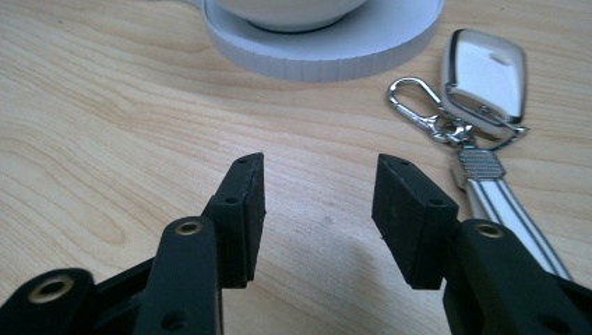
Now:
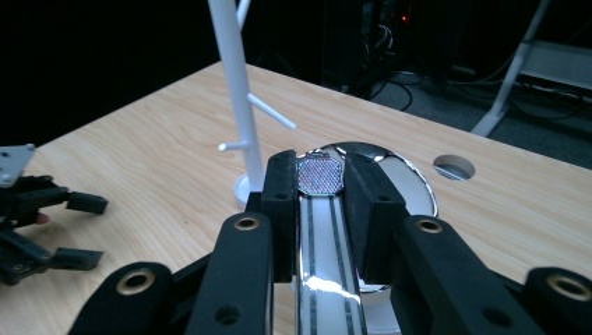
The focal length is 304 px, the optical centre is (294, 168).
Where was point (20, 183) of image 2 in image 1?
out of view
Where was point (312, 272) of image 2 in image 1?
moved
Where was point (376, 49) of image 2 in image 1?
out of view
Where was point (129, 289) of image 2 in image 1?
on the gripper
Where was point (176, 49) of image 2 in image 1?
out of view
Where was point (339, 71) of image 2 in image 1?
out of view
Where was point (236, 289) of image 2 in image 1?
on the gripper
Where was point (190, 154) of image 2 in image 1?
out of view
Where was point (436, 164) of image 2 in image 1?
out of view
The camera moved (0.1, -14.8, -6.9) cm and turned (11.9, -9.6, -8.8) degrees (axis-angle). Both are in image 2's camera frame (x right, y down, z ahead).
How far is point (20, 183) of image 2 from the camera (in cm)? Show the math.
In image 1: out of view, so can't triangulate
Depth ~ 31.5 cm
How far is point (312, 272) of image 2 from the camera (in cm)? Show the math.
In image 1: it moved, so can't triangulate
Depth ~ 8.0 cm
